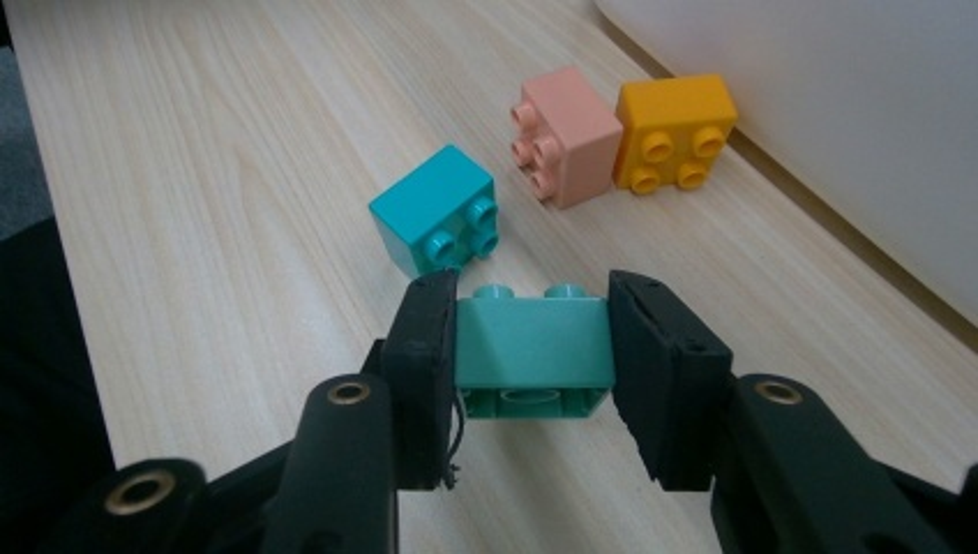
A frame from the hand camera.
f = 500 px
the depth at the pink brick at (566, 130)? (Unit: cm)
approx. 14.9 cm
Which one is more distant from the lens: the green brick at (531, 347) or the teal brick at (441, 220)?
the teal brick
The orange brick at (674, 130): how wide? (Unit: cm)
approx. 3.2 cm
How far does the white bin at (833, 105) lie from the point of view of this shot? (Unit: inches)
approx. 5.4 in
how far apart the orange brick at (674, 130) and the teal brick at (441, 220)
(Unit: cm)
approx. 7.6 cm
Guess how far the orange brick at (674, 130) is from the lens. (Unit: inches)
approx. 5.9 in
